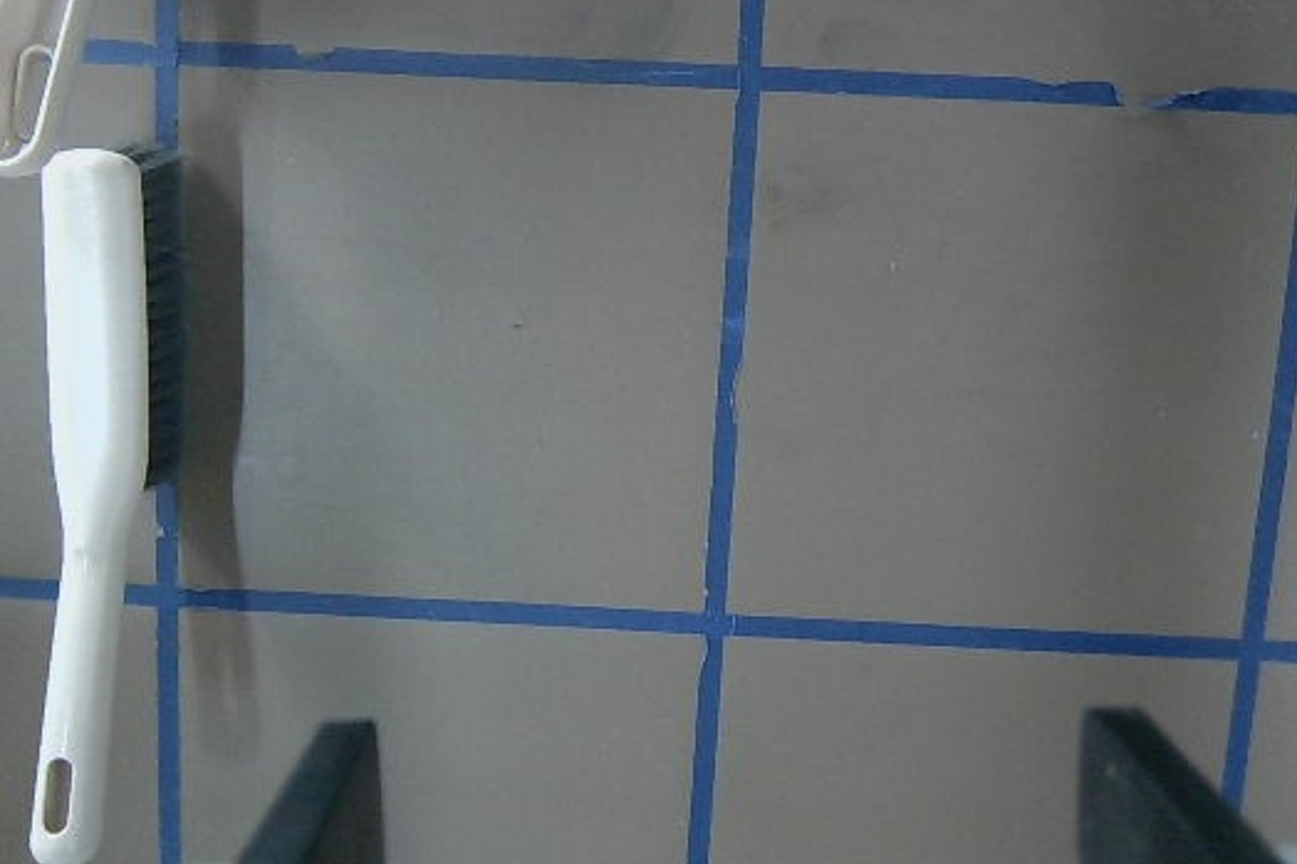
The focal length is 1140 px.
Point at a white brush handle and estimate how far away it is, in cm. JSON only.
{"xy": [97, 330], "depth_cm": 44.0}
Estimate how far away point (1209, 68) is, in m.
0.473
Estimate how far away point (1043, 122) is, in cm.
47.7
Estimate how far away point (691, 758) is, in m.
0.517
